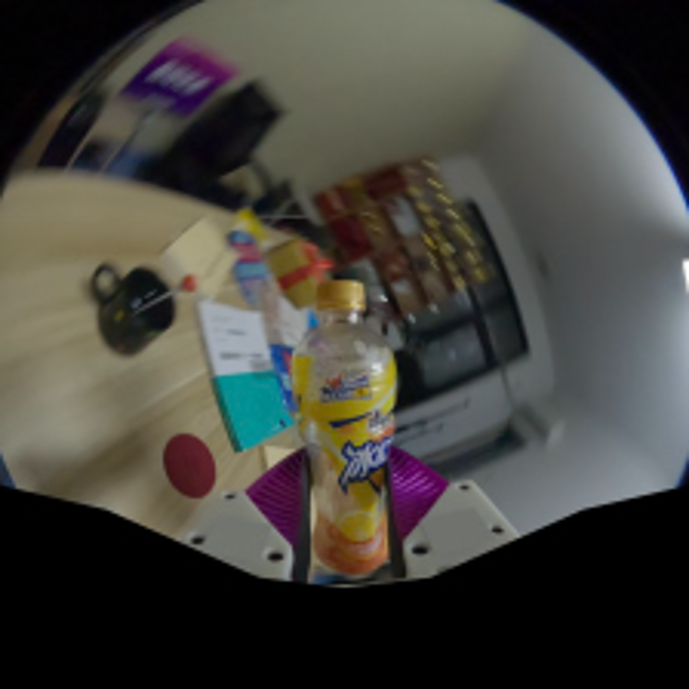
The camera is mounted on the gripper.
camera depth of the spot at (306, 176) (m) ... 2.48
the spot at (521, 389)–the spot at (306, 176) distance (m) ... 4.10
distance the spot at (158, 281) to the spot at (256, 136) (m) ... 1.51
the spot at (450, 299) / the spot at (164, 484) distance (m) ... 3.57
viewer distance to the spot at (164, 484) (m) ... 0.23
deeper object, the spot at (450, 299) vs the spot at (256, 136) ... spot at (450, 299)
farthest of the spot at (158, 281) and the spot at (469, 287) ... spot at (469, 287)
